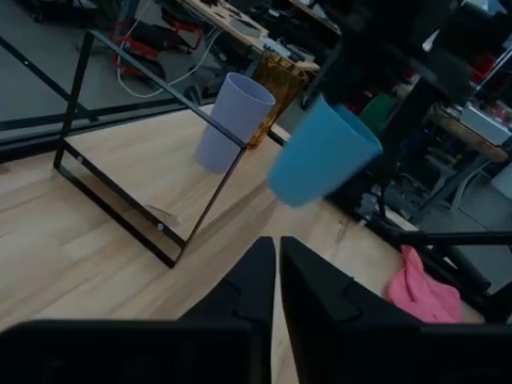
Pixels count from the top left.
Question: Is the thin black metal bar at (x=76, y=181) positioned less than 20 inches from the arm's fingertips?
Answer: Yes

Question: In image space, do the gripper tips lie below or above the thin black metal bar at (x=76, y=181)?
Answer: Below

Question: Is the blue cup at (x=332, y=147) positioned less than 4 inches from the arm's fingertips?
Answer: No

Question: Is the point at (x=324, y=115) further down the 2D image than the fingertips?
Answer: No

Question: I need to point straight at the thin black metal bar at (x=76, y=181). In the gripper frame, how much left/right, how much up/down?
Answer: 8.7 inches to the left, 3.0 inches down

